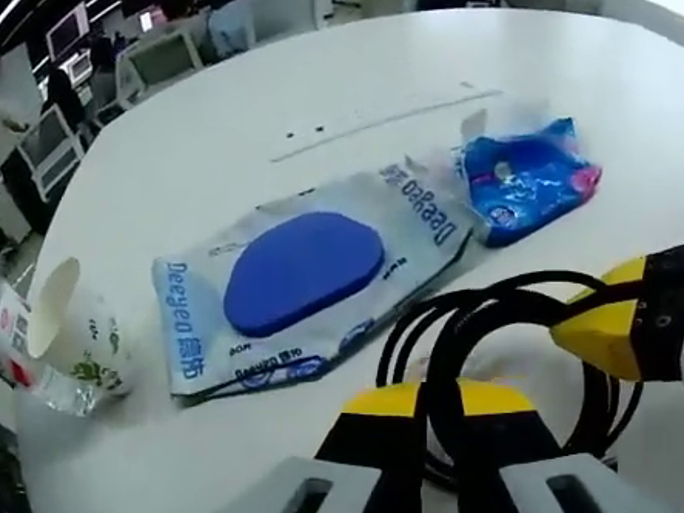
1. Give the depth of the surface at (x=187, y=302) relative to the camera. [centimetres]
Around 20.9 cm
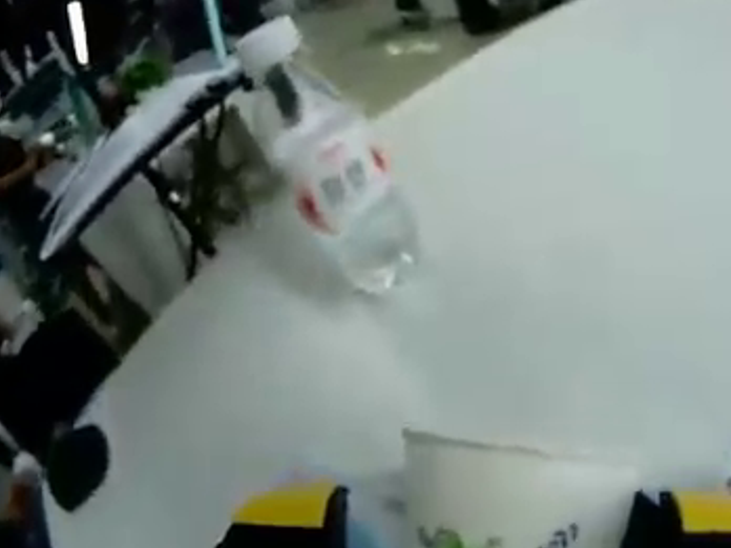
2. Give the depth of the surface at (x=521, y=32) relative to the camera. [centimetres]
Around 55.4 cm
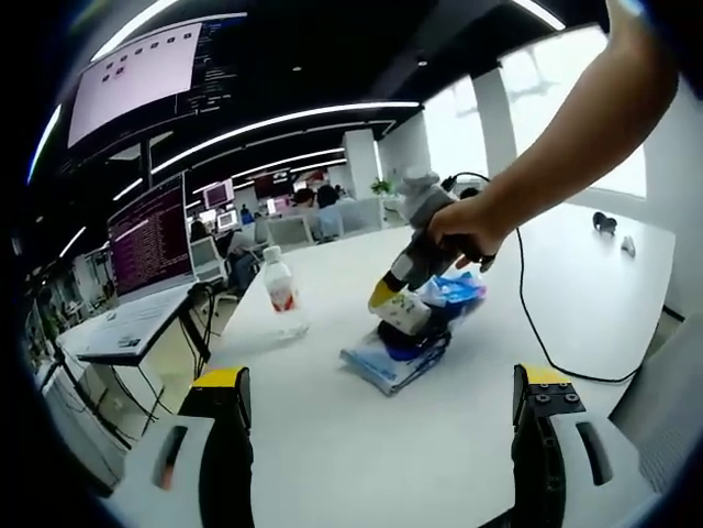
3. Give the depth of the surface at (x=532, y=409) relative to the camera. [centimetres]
Around 6.0 cm
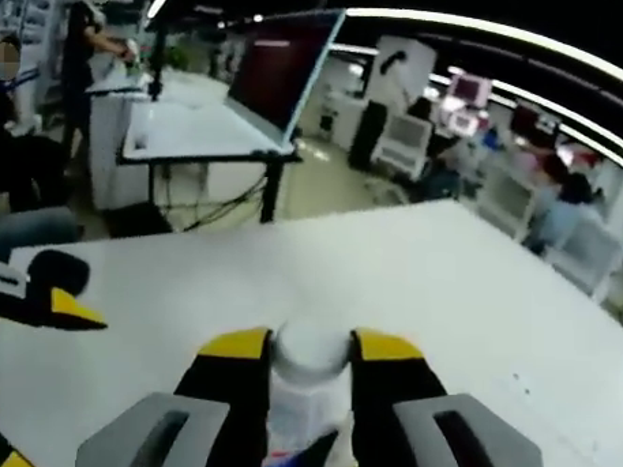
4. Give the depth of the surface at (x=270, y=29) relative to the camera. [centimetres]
Around 51.7 cm
